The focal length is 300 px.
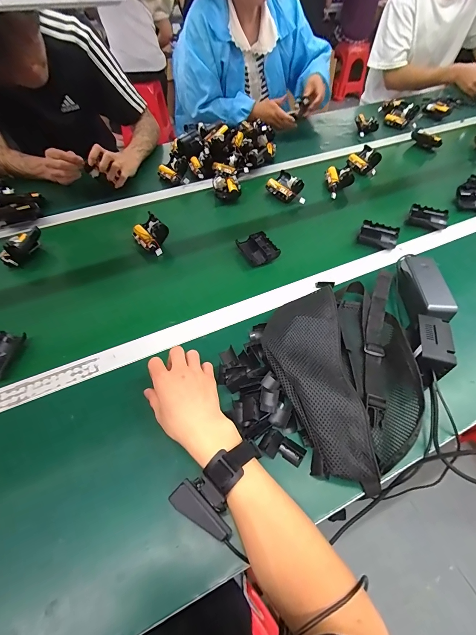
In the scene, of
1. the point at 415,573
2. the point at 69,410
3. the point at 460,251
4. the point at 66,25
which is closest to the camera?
the point at 69,410

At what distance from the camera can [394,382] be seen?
1.455ft

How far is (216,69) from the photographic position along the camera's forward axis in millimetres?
915

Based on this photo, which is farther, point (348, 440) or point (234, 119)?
point (234, 119)

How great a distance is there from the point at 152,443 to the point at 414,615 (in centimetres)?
97.2

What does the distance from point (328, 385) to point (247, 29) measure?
3.511 feet

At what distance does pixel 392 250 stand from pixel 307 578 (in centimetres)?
57.8

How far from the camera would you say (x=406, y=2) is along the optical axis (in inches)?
42.16

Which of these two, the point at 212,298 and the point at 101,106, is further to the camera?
the point at 101,106

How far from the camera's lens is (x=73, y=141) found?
1031mm

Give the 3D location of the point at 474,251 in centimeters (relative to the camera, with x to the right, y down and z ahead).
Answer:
(49.9, -13.9, 63.5)

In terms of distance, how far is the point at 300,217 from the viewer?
2.423ft

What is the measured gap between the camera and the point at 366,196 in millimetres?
811

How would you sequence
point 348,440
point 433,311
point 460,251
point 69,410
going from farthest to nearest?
point 460,251 > point 433,311 > point 69,410 > point 348,440

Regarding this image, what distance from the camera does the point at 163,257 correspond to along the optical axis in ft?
2.118

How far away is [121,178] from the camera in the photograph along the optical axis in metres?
0.737

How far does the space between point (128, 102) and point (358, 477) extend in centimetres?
109.6

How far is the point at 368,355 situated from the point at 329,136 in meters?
0.892

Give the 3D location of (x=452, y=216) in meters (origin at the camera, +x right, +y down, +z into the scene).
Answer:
(0.526, -0.249, 0.739)

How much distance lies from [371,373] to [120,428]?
374 millimetres

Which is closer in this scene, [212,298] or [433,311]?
[433,311]

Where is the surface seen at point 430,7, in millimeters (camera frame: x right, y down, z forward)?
(703, -1132, 1100)

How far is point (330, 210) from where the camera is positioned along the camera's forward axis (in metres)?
0.762
